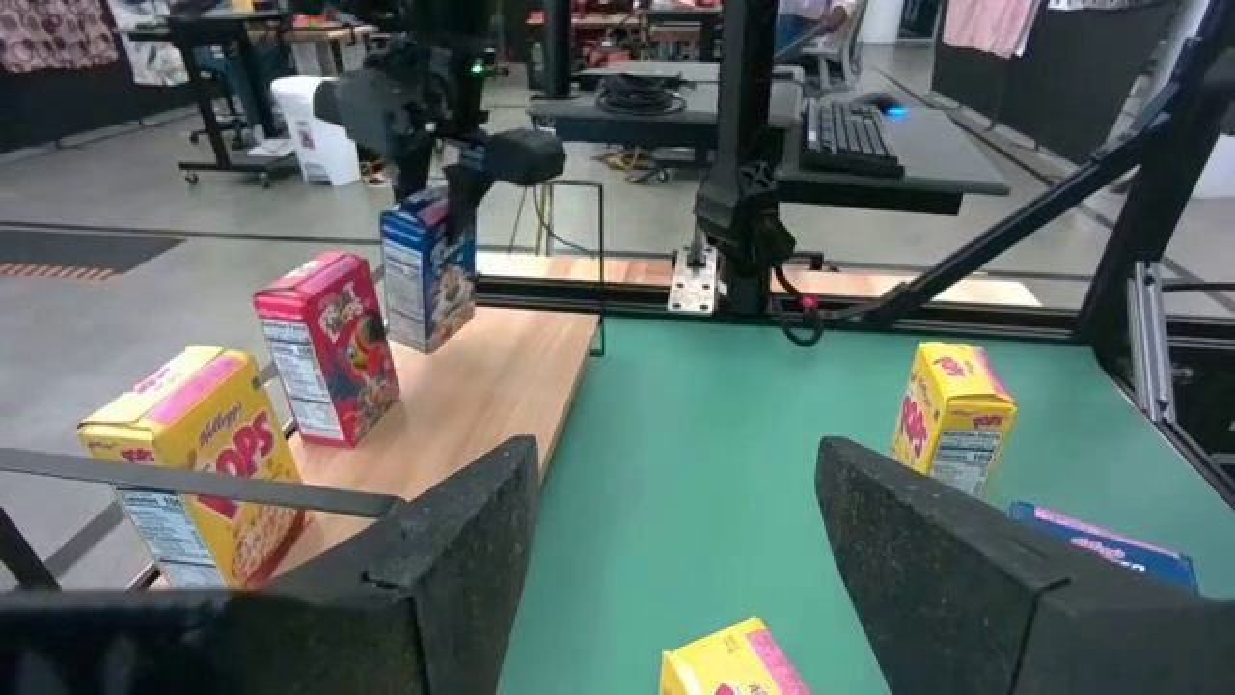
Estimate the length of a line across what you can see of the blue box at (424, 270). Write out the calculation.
Real span ≈ 7.3 cm
Edges: (385, 273), (474, 267)
Span in pixels = √((474 - 385)² + (273 - 267)²) = 89 px
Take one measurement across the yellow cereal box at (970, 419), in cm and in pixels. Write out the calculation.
Real span ≈ 7.0 cm
Edges: (904, 399), (1009, 431)
Span in pixels = √((1009 - 904)² + (431 - 399)²) = 110 px
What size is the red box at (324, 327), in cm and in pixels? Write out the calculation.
Real span ≈ 12.8 cm
Edges: (304, 266), (361, 436)
Span in pixels = √((361 - 304)² + (436 - 266)²) = 179 px
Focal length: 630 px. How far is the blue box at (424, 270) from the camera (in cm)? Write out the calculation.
Depth = focal length · real span / span in pixels = 630 · 7.3 / 89 = 51.7 cm
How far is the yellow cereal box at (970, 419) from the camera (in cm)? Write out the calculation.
Depth = focal length · real span / span in pixels = 630 · 7.0 / 110 = 40.1 cm
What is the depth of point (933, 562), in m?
0.073
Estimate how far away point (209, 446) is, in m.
0.308
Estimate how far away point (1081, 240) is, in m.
3.186
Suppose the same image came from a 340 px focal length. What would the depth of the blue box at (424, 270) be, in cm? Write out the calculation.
Depth = focal length · real span / span in pixels = 340 · 7.3 / 89 = 27.9 cm
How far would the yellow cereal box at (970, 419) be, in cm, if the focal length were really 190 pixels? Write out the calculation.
Depth = focal length · real span / span in pixels = 190 · 7.0 / 110 = 12.1 cm
